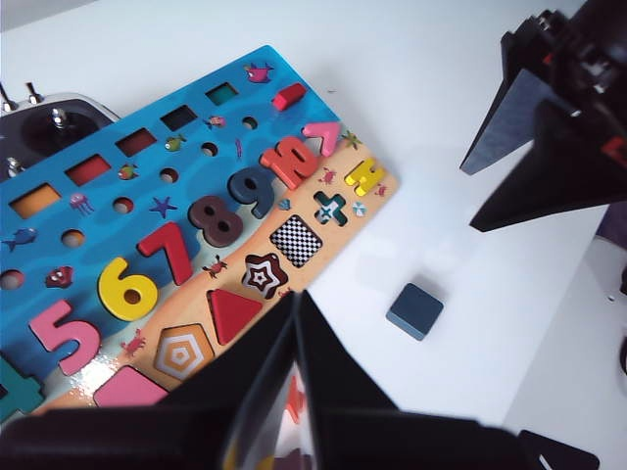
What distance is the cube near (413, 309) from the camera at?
About 33.9 cm from the camera.
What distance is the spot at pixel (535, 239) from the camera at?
About 42.2 cm from the camera.
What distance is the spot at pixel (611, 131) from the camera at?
About 18.3 cm from the camera.
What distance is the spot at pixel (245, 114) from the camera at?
About 37.7 cm from the camera.
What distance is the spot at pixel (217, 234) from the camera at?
About 32.2 cm from the camera.
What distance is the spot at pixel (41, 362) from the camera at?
About 26.2 cm from the camera.
